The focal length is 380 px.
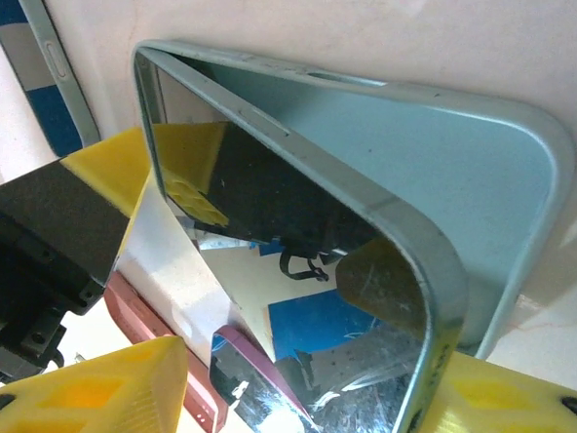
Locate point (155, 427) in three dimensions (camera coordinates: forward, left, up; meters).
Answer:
(0.074, 0.026, -0.041)

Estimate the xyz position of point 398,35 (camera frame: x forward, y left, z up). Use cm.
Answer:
(8.9, -2.5, 4.2)

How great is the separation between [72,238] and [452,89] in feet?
0.50

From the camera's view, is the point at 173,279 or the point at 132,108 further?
the point at 173,279

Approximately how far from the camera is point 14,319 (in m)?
0.15

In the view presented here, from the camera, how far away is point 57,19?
20.1 cm

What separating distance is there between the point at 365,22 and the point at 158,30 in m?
0.09

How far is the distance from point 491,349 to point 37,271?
0.18m

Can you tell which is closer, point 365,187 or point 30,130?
point 365,187

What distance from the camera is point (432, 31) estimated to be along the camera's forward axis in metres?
0.08

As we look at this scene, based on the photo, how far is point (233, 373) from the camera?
207 mm

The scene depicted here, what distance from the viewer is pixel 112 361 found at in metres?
0.08

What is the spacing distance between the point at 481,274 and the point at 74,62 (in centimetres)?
22.6

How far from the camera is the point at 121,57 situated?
0.17 m

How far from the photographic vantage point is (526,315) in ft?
0.31

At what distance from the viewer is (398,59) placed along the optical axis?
0.09 m

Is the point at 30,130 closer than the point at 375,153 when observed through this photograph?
No

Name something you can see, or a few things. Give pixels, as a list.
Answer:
- phone (263,209)
